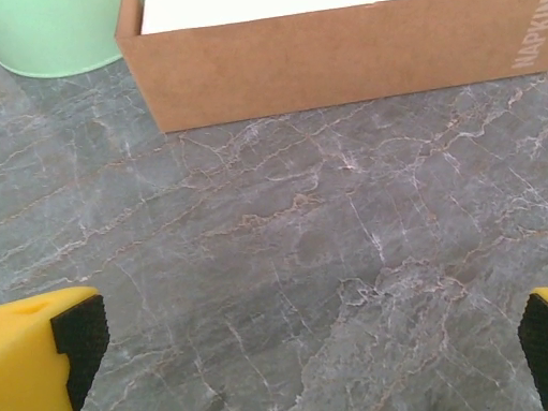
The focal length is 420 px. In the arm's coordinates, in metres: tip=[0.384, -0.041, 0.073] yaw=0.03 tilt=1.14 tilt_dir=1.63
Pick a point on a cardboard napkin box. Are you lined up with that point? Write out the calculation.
Cardboard napkin box: pixel (372, 57)
Where the gripper would land if lowered straight down: (325, 367)
Gap right in the picture ≈ 0.026 m
Gap up in the picture ≈ 0.124 m
Picture right, in the arm's axes = (cos(yaw), sin(yaw)) = (cos(0.03), sin(0.03)) = (1.000, 0.030)
Picture up, in the arm's axes = (-sin(yaw), cos(yaw)) = (-0.030, 1.000)
Move = gap right × picture right + gap up × picture up = 0.026 × (1.000, 0.030) + 0.124 × (-0.030, 1.000) = (0.022, 0.125) m
Target = tip + move = (0.384, -0.041) + (0.022, 0.125) = (0.406, 0.084) m
Distance to move = √(0.022² + 0.125²) = 0.127 m
Lined up (within 0.02 m)? 0.127 ≥ 0.02, so no
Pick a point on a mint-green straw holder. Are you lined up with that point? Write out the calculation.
Mint-green straw holder: pixel (40, 3)
Where the gripper would land if lowered straight down: (325, 367)
Gap right in the picture ≈ -0.134 m
Gap up in the picture ≈ 0.153 m
Picture right, in the arm's axes = (cos(yaw), sin(yaw)) = (cos(0.03), sin(0.03)) = (1.000, 0.030)
Picture up, in the arm's axes = (-sin(yaw), cos(yaw)) = (-0.030, 1.000)
Move = gap right × picture right + gap up × picture up = -0.134 × (1.000, 0.030) + 0.153 × (-0.030, 1.000) = (-0.139, 0.149) m
Target = tip + move = (0.384, -0.041) + (-0.139, 0.149) = (0.245, 0.108) m
Distance to move = √((-0.139)² + 0.149²) = 0.204 m
Lined up (within 0.02 m)? 0.204 ≥ 0.02, so no
